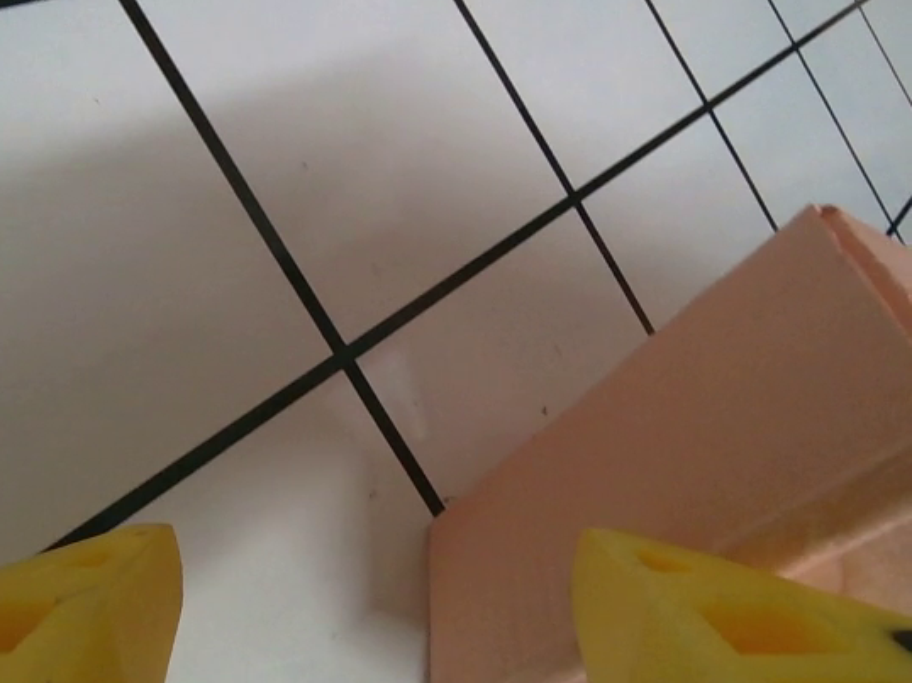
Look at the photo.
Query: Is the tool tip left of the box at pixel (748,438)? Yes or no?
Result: Yes
